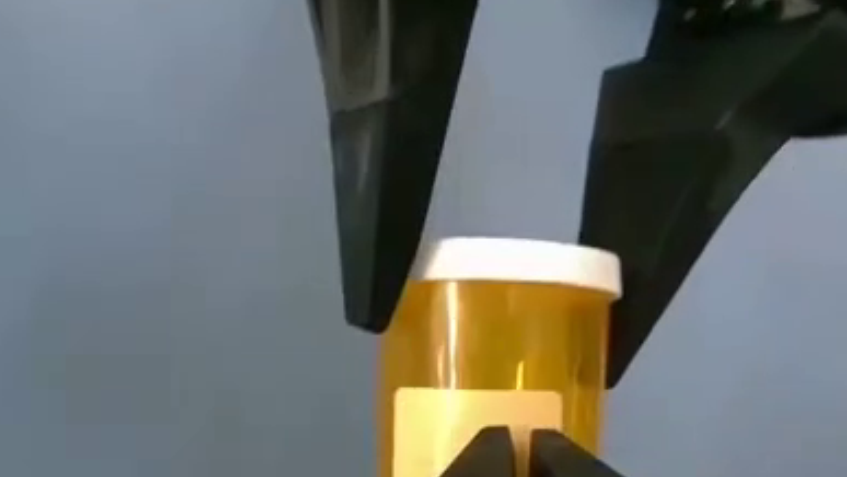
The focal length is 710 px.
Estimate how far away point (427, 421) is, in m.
0.112
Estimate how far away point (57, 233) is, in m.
0.244
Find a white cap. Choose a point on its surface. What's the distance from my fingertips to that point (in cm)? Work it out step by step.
Where the fingertips would meet: pixel (523, 459), depth ≈ 11.0 cm
White cap: pixel (458, 259), depth ≈ 11.0 cm
Forward = object depth − fingertip depth = 11.0 − 11.0 = 0.0 cm
Right of the fingertips ≈ -1.0 cm
Down from the fingertips ≈ -3.1 cm
Straight-line distance = √(forward² + right² + down²) = √(0.0² + (-1.0)² + (-3.1)²) = 3.3 cm
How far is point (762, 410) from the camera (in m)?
0.286
